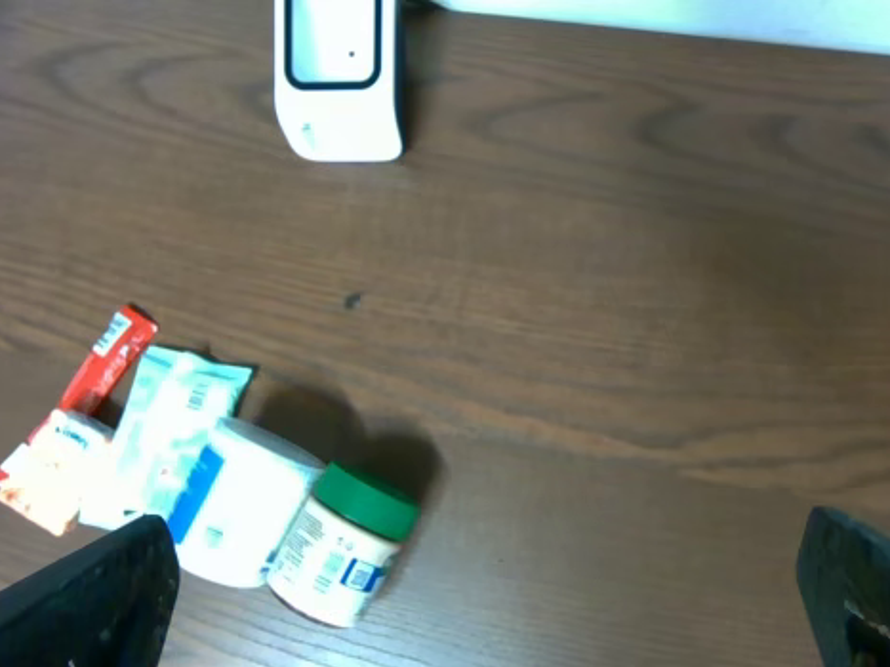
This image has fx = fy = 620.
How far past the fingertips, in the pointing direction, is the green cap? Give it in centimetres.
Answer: 22.7 cm
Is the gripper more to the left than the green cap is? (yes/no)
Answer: No
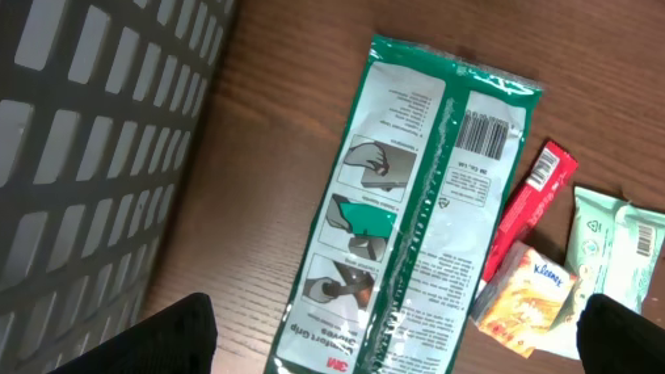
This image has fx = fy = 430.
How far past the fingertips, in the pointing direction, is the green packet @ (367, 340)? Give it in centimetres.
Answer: 15.8 cm
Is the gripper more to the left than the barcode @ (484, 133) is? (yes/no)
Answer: Yes
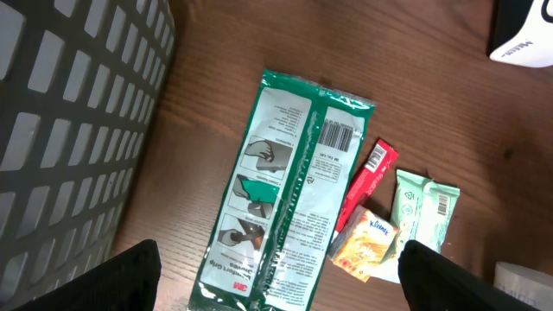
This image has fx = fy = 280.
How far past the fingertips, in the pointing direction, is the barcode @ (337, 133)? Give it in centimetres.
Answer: 23.6 cm
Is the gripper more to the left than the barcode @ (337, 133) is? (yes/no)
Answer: Yes
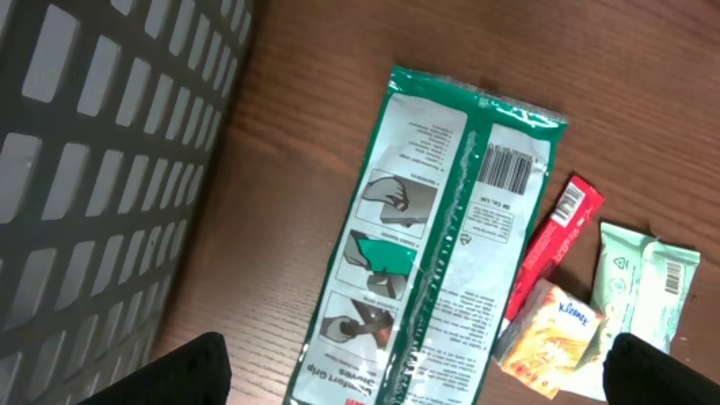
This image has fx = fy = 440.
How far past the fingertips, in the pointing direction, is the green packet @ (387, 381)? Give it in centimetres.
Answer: 15.8 cm
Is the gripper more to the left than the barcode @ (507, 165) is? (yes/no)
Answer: Yes
